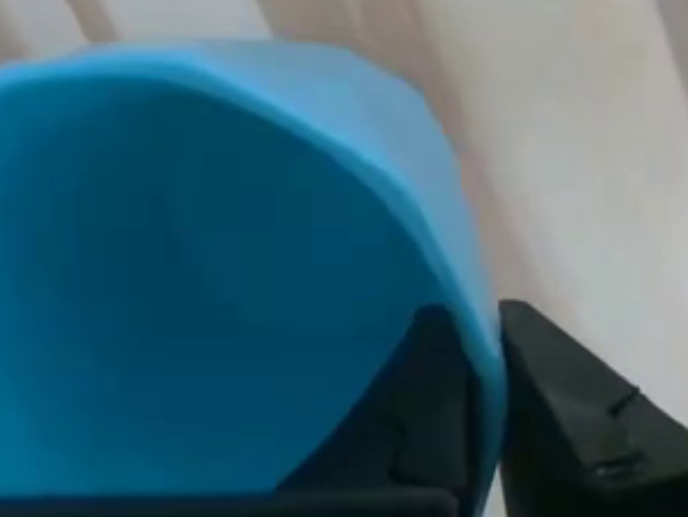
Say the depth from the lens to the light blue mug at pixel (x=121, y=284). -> I'd estimate 161mm.
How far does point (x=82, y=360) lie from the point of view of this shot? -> Around 149mm.
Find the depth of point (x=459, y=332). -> That's 94mm.
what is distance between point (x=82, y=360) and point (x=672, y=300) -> Approximately 153mm.
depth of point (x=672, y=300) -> About 206mm.
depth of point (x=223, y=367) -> Depth: 171mm.
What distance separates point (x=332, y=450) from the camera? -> That's 66mm.
